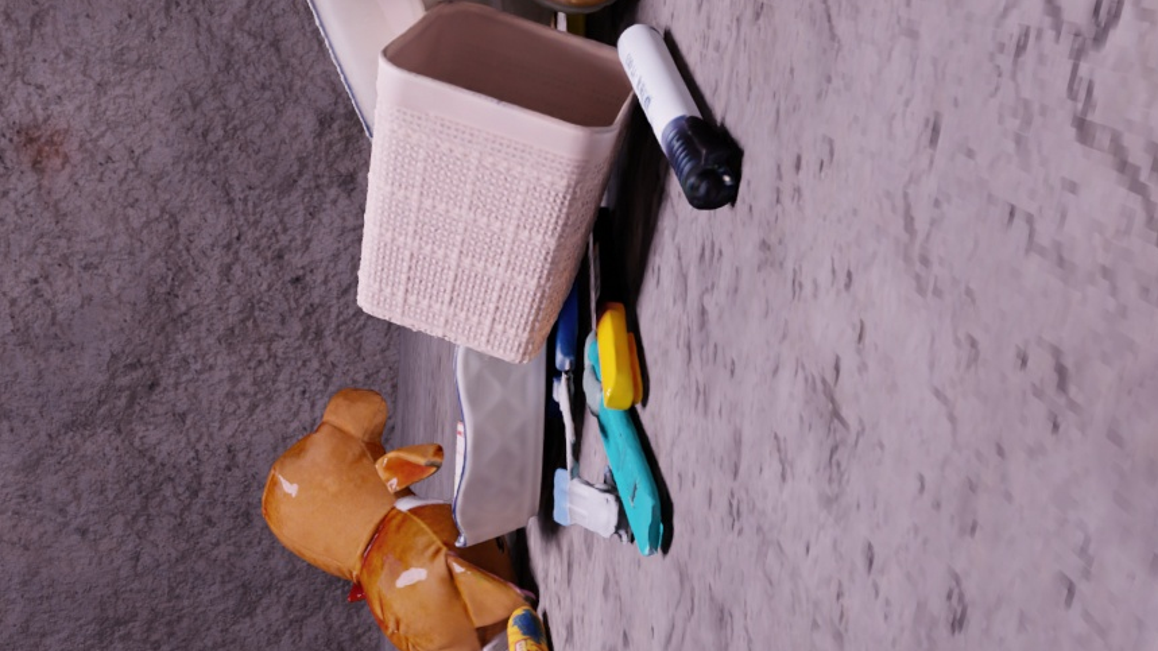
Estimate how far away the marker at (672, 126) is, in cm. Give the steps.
Edge pixels: (637, 23), (728, 205)
True size parallel to the image plane: about 6.9 cm
Size in the image = sqrt((728 - 637)^2 + (205 - 23)^2) = 203 px
Focal length: about 1240 px
Depth = focal length * true size / size in the image = 1240 * 6.9 / 203 = 42.1 cm
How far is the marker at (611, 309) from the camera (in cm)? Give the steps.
Edge pixels: (600, 208), (636, 406)
True size parallel to the image plane: about 8.3 cm
Size in the image = sqrt((636 - 600)^2 + (406 - 208)^2) = 201 px
Depth = focal length * true size / size in the image = 1240 * 8.3 / 201 = 51.2 cm
